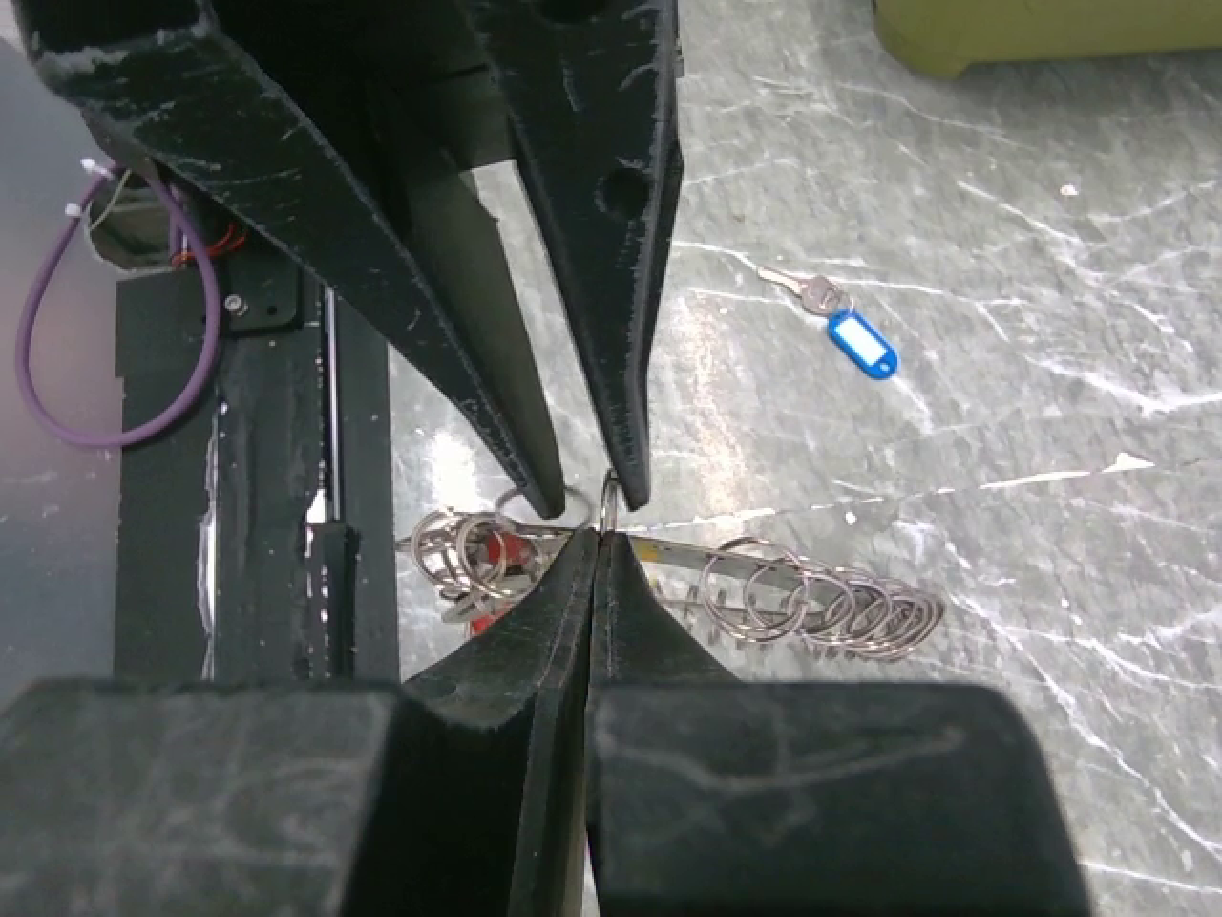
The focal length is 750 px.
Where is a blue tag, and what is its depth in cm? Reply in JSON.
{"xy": [854, 335], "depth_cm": 44.1}
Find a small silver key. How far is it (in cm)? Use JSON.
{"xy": [821, 297], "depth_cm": 45.2}
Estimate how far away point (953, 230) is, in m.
0.462
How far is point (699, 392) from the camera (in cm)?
44.0
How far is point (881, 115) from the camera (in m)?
0.486
